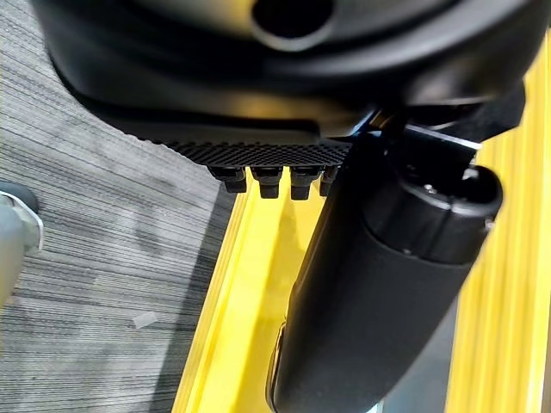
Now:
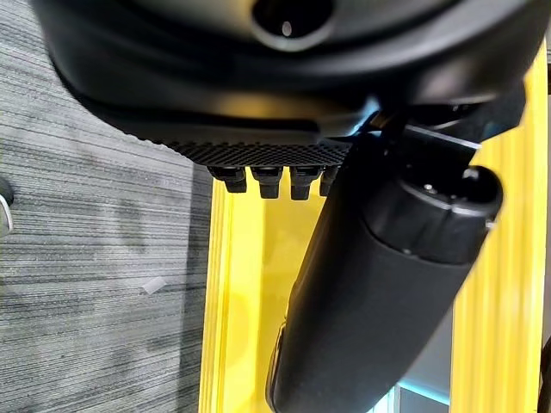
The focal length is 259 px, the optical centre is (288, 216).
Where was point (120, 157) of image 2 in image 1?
[145, 191]
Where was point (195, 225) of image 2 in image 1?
[200, 266]
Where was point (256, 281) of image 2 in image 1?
[244, 340]
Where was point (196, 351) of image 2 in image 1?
[170, 399]
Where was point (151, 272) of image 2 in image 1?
[145, 306]
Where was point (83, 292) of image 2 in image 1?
[74, 315]
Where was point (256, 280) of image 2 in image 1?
[245, 338]
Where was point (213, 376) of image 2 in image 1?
out of view
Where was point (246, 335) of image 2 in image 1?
[222, 400]
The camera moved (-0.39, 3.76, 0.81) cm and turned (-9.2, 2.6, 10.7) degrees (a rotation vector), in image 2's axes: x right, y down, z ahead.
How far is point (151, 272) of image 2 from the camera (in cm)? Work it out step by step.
In image 1: (145, 306)
Lens distortion: small
Corrected for the turn = (145, 306) rotated by (9.2, -2.6, -10.7) degrees = (152, 288)
Parallax in y = 288 - 272 = 16 px
Pixels from centre = 288 - 216 = 72 px
Depth = (focal length * move down - pixels from centre * move ahead) / parallax = (259 * 3.76 - 72 * 0.81) / 16 = (973.84 - 58.32) / 16 = 915.52 / 16 = 57.2 cm
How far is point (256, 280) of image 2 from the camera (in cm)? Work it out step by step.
In image 1: (245, 338)
Lens distortion: small
Corrected for the turn = (245, 338) rotated by (9.2, -2.6, -10.7) degrees = (254, 298)
Parallax in y = 298 - 280 = 18 px
Pixels from centre = 298 - 216 = 82 px
Depth = (focal length * move down - pixels from centre * move ahead) / parallax = (259 * 3.76 - 82 * 0.81) / 18 = (973.84 - 66.42) / 18 = 907.42 / 18 = 50.4 cm
